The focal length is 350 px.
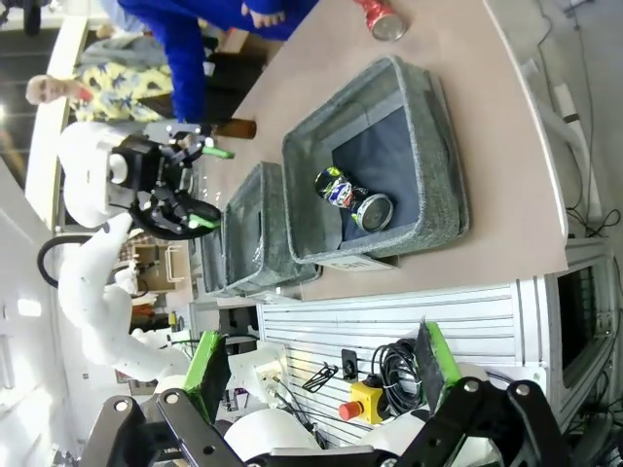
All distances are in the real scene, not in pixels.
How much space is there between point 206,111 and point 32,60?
4.881 m

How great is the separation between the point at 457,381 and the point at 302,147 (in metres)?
0.545

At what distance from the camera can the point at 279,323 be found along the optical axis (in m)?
1.118

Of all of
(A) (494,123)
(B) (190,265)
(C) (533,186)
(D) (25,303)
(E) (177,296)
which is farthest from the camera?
(D) (25,303)

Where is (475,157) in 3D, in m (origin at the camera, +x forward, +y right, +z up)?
(0.367, 0.188, 0.096)

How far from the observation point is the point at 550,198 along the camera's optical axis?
0.292m

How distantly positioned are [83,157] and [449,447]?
0.554 m

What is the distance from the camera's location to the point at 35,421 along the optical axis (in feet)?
8.091

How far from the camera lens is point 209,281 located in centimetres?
111.8

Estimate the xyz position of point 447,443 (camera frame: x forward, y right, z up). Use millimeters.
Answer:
(75, 34, -52)

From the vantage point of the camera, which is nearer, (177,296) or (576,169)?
(576,169)

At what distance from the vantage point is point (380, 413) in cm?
67.8

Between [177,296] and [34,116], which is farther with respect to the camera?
[34,116]

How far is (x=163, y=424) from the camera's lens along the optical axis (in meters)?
0.087

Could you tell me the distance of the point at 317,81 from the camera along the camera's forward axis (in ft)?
2.098

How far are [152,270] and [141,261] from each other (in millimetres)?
113

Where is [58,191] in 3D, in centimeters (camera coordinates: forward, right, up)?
(446.6, -394.1, 76.9)

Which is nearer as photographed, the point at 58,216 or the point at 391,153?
the point at 391,153

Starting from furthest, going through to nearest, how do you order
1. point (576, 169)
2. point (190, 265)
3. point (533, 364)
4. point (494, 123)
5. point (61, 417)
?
point (61, 417) → point (190, 265) → point (576, 169) → point (533, 364) → point (494, 123)

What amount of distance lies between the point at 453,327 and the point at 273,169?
1.408 ft

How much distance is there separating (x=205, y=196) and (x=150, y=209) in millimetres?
897

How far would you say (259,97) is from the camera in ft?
2.894

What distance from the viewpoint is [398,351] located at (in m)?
0.640
